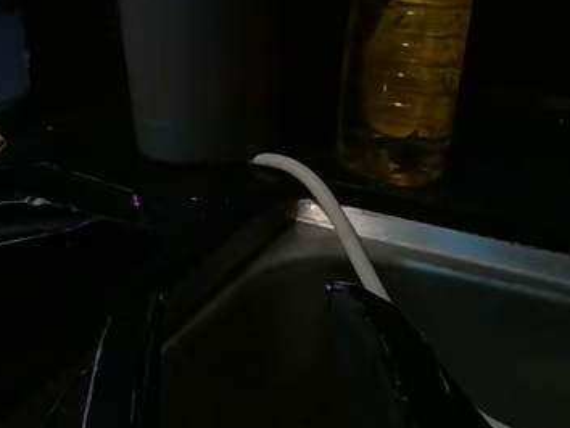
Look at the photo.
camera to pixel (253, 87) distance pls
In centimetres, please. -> It's about 45.0 cm away.
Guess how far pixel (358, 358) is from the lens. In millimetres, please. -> 97 mm.
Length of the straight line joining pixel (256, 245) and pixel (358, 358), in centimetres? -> Just about 32.8 cm.
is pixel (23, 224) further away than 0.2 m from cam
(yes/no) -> No
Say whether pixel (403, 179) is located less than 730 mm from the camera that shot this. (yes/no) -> Yes
